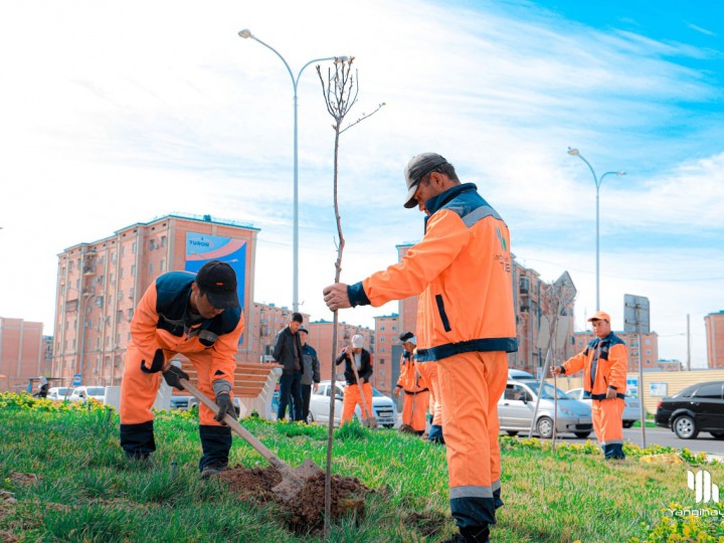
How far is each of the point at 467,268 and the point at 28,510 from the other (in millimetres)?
2372

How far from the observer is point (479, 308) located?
3.63 meters

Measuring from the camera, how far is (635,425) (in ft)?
96.7

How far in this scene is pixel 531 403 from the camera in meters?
19.6

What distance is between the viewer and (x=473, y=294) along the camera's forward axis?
12.0 feet

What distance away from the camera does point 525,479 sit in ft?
19.4

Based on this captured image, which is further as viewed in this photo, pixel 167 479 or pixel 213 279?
pixel 213 279

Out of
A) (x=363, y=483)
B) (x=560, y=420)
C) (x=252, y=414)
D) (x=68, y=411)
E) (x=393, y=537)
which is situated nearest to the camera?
(x=393, y=537)

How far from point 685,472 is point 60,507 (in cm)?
690

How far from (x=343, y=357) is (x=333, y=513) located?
8.60m

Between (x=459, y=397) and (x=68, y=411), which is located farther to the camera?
(x=68, y=411)

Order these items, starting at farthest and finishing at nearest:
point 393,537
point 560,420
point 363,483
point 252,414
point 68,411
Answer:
point 560,420, point 252,414, point 68,411, point 363,483, point 393,537

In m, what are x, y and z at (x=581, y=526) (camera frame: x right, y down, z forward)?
(1.30, 1.51, 4.16)

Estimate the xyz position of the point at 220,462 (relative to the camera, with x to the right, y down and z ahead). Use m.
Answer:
(-0.99, 1.33, 4.89)

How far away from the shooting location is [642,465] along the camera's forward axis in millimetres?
8417

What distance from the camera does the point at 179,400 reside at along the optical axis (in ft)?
92.7

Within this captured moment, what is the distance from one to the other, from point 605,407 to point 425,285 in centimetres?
653

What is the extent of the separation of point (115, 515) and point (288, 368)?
32.4ft

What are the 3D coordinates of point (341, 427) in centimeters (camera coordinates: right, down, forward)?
(-22, 169, 757)

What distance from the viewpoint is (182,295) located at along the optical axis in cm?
498

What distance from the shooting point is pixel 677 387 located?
4098 centimetres

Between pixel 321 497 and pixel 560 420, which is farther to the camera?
pixel 560 420

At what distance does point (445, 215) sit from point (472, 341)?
0.67m
